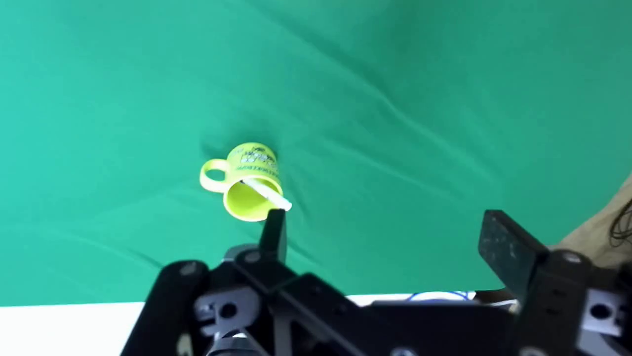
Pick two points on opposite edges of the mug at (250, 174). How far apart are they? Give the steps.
Real size: about 11.3 cm
Opposite edges: (223, 202), (273, 152)
Apparent size = sqrt((273 - 223)^2 + (202 - 152)^2) = 71 px
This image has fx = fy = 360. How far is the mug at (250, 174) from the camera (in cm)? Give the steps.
Distance from the camera = focal length * real size / apparent size = 360 * 11.3 / 71 = 57.3 cm
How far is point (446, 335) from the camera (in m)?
0.085
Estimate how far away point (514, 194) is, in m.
0.768
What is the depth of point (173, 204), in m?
0.628
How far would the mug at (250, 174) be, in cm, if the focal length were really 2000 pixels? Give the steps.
Distance from the camera = focal length * real size / apparent size = 2000 * 11.3 / 71 = 318.3 cm
